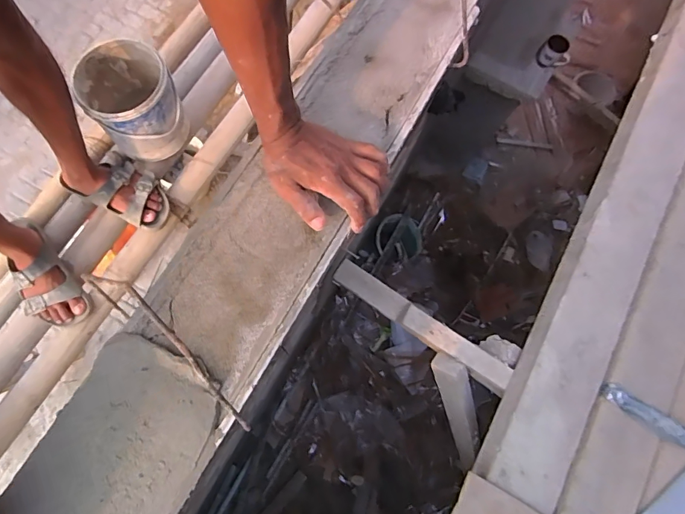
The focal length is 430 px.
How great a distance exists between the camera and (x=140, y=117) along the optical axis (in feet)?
2.58

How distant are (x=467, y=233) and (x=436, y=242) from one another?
0.14m

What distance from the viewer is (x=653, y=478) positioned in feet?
2.40

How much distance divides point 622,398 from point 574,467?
0.14m

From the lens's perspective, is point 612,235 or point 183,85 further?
point 183,85

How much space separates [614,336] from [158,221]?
89.0cm

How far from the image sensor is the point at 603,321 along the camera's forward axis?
0.79 metres

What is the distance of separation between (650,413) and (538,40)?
127.6 centimetres

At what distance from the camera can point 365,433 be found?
5.672 ft

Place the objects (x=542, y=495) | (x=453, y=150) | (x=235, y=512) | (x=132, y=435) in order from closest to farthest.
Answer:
(x=132, y=435) → (x=542, y=495) → (x=235, y=512) → (x=453, y=150)

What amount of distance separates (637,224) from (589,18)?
2.07m

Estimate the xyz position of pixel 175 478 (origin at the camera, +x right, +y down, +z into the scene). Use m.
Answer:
(-0.156, 0.206, 0.384)

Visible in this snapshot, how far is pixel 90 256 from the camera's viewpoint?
87.0 cm

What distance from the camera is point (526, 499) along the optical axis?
68.7 cm

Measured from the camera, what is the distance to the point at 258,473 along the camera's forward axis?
5.826 feet

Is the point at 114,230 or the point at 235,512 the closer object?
the point at 114,230

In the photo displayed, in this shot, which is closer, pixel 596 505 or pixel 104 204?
pixel 596 505

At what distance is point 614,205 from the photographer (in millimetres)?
850

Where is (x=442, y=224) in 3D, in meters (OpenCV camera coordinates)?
(0.461, -0.155, 2.064)

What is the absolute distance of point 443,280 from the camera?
6.803 ft

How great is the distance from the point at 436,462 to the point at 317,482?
1.583 ft

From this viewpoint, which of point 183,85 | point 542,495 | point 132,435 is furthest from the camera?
point 183,85

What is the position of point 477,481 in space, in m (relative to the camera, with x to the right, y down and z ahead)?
(0.209, 0.355, 0.700)
